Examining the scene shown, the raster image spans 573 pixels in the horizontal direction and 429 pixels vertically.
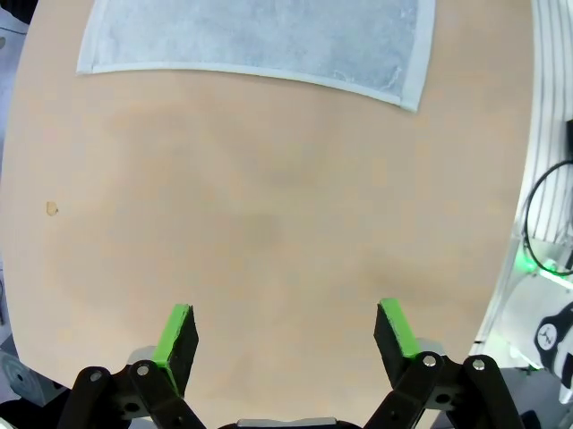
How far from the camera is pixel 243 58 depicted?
0.266 metres

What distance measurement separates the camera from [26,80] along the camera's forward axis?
26.9cm

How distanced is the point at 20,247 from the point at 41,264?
0.042 m

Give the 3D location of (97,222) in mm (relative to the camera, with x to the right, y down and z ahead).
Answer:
(-195, 2, 297)

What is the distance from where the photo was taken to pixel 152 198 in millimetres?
291

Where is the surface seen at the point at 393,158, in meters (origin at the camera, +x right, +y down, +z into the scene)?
(0.098, -0.056, 0.281)

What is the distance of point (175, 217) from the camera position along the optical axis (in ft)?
0.964

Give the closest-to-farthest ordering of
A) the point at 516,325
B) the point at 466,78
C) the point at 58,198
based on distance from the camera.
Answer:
the point at 466,78, the point at 58,198, the point at 516,325

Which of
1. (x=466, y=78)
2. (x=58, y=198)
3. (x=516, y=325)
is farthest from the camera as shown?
(x=516, y=325)

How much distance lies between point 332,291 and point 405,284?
0.073 meters

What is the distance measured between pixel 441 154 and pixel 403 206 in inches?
2.48

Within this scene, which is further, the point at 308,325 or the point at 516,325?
the point at 516,325

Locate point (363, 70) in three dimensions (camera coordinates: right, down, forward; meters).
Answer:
(0.070, -0.136, 0.267)

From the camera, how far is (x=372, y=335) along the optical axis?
0.312m

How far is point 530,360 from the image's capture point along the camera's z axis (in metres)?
0.369

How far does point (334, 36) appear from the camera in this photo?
0.856ft

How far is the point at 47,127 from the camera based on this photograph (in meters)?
0.279

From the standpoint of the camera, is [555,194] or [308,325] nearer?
[308,325]

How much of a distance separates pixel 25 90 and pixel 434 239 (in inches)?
19.04

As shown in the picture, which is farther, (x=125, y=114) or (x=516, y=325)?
(x=516, y=325)

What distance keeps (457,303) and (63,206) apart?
43.7cm

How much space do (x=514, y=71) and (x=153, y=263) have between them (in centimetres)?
42.9

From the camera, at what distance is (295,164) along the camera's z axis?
0.283 meters
